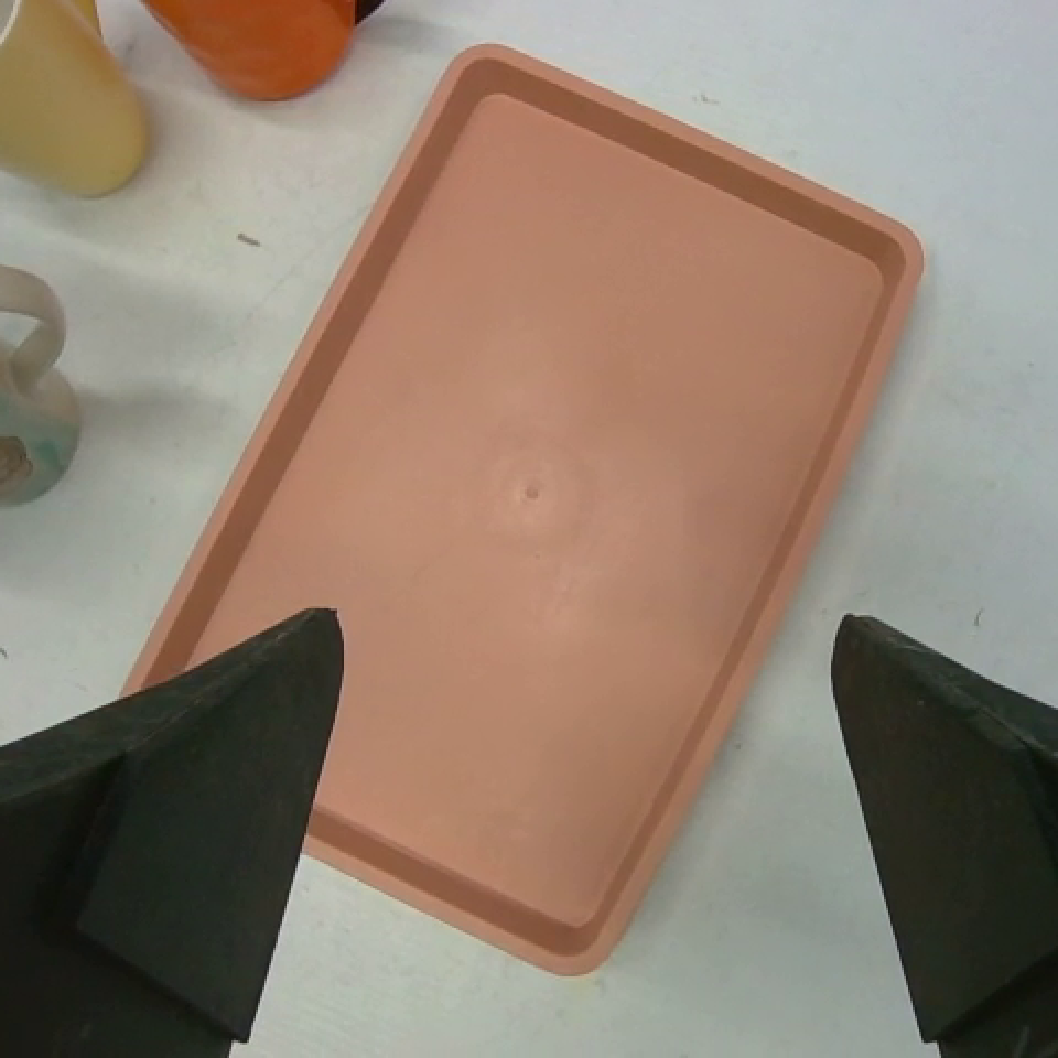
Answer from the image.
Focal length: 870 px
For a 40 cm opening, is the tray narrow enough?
Yes
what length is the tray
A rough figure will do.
34 cm
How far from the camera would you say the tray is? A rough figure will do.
38 cm
